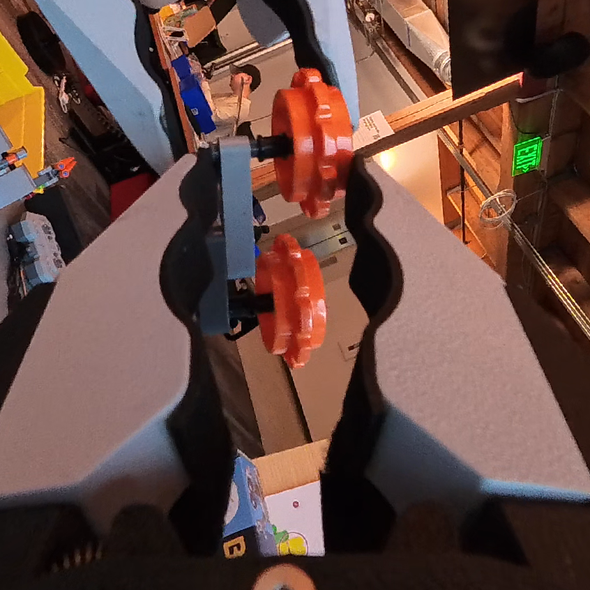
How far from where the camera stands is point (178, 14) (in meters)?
3.665

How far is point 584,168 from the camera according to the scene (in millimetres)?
4585

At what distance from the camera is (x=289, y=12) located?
151mm

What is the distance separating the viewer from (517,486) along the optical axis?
0.221 feet

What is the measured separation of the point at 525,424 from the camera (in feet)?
0.241

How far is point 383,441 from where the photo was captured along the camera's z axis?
0.246ft

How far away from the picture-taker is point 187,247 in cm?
10.2

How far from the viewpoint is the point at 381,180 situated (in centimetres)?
11.8
